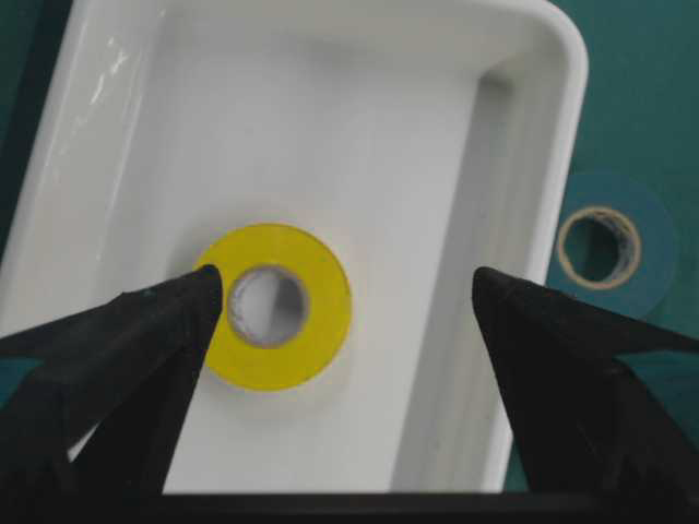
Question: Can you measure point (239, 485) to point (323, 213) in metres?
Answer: Roughly 0.133 metres.

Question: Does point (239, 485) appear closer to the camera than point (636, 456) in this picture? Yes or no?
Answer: no

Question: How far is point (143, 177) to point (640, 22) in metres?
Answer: They're about 0.253 metres apart.

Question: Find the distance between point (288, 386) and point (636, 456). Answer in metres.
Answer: About 0.225 metres.

